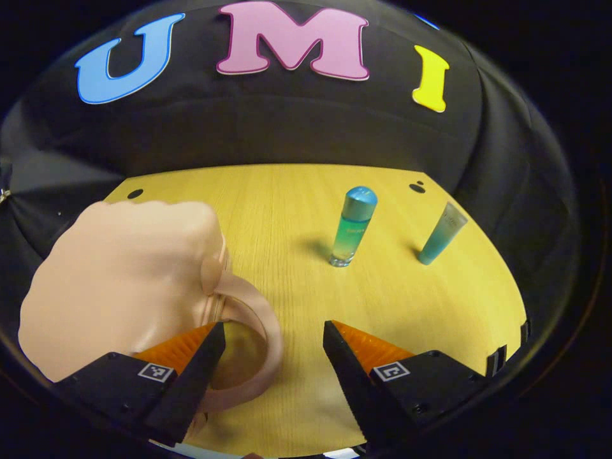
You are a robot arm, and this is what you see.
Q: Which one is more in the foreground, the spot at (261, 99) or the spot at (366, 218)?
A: The spot at (366, 218).
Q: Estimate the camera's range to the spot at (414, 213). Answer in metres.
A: Approx. 0.459 m.
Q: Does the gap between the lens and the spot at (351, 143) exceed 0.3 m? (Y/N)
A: Y.
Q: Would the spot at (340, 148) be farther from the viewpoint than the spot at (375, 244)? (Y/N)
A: Y.
